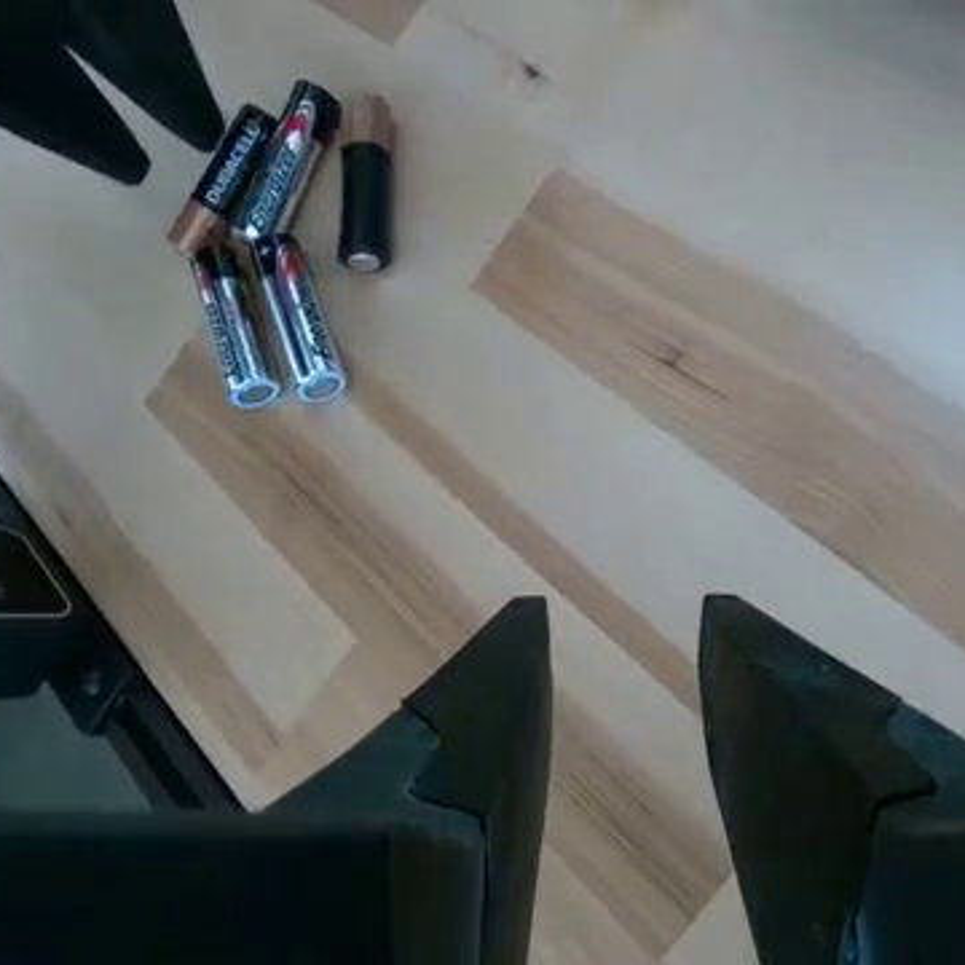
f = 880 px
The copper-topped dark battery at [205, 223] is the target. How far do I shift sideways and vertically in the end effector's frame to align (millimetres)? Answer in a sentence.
To line the gripper up with the copper-topped dark battery at [205, 223] in its own frame, it should move 107 millimetres left and 40 millimetres up.
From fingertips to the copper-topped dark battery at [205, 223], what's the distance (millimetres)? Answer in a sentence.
The gap from the gripper tips to the copper-topped dark battery at [205, 223] is around 204 millimetres.
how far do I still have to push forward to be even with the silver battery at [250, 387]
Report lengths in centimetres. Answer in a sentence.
The approach-axis offset between the TCP and the silver battery at [250, 387] is 13.7 centimetres.
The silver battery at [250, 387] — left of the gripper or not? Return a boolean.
true
